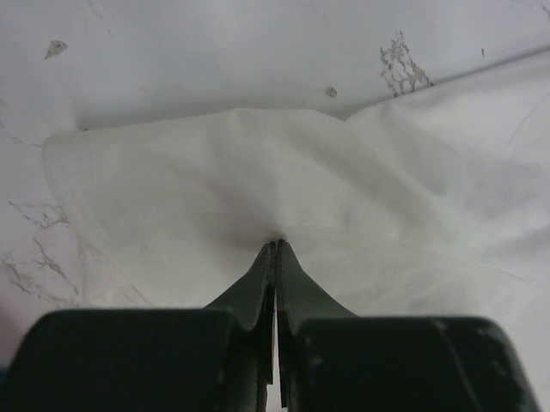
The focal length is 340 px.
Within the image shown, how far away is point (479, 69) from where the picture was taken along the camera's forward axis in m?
0.14

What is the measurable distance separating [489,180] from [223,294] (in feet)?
0.45

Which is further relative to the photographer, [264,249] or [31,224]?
[31,224]

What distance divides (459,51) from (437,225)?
0.08 m

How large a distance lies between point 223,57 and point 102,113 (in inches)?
2.48

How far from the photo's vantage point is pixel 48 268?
18.2cm

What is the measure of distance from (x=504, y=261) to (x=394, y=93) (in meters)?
0.10

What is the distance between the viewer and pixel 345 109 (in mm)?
152

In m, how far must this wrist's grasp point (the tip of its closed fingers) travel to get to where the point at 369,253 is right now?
0.04

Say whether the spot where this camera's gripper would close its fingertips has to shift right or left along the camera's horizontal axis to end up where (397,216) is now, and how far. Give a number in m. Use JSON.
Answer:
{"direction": "right", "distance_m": 0.055}

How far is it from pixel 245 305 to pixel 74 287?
5.90 inches

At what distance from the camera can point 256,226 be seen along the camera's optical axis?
0.16m

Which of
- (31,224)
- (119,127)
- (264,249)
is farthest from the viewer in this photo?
(31,224)

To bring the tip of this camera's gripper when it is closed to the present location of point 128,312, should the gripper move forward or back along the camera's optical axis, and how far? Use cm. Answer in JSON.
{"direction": "back", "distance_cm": 11.5}

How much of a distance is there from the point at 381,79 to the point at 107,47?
0.12 metres

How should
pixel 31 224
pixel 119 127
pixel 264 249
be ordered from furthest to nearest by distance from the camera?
pixel 31 224, pixel 119 127, pixel 264 249

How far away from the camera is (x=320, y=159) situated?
148mm

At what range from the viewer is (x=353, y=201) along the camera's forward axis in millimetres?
150

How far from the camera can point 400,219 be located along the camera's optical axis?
0.504ft

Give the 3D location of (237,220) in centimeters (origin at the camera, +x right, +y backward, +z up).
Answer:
(-2.0, -15.7, -0.6)

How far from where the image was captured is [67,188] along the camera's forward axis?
0.16m

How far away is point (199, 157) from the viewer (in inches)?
5.86

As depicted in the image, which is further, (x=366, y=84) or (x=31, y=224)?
(x=31, y=224)

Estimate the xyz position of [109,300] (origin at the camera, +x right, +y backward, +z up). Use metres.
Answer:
(-0.092, -0.181, -0.051)

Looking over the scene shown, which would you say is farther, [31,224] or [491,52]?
[31,224]

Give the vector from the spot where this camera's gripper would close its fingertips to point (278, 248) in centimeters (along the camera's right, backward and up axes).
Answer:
(0.1, 1.4, 0.2)

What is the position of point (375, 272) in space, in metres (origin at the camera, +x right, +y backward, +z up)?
(0.046, -0.162, -0.031)
